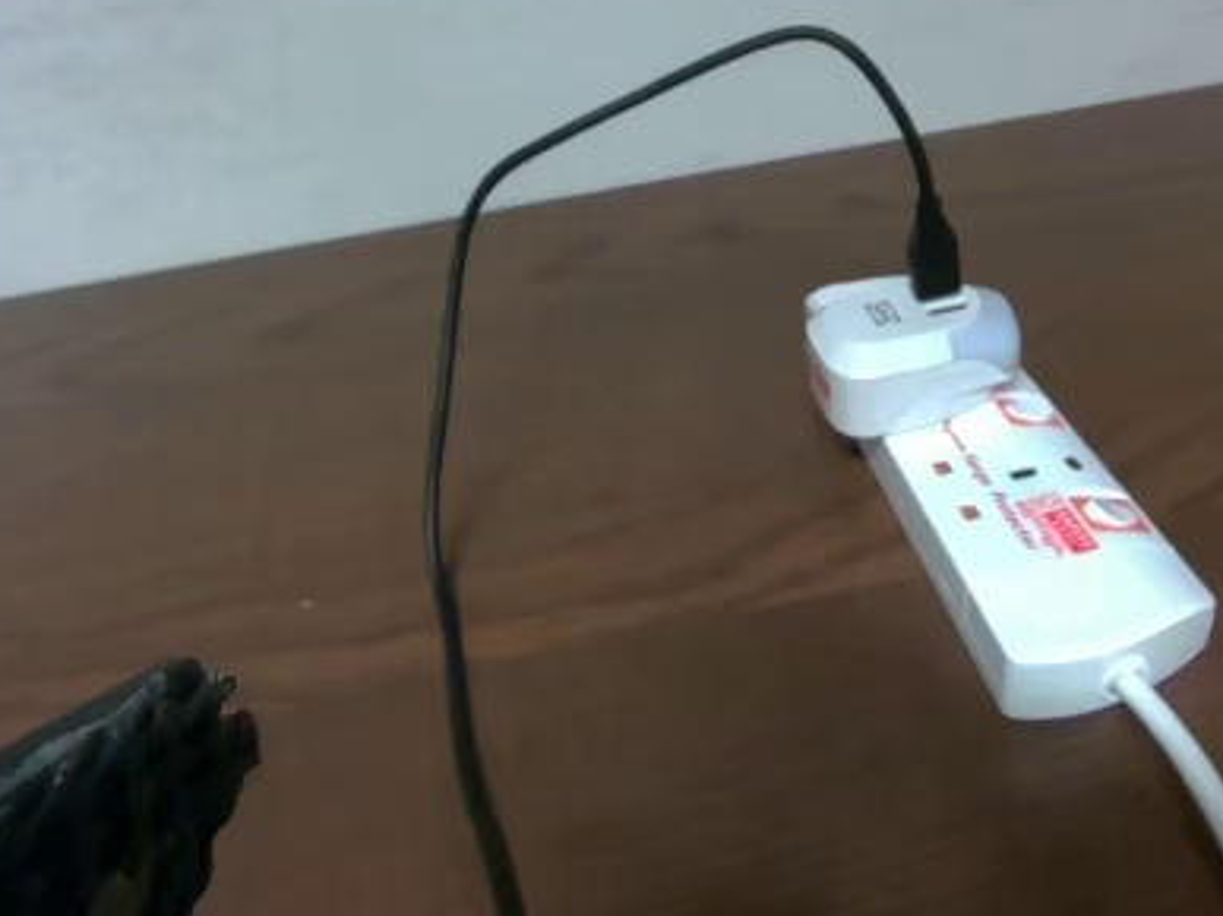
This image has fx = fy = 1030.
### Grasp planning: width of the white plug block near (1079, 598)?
around 6.4cm

